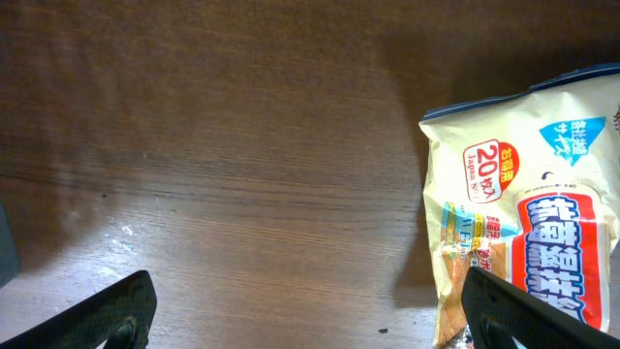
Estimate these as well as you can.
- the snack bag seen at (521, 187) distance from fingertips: 163 mm
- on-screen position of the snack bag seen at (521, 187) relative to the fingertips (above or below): above
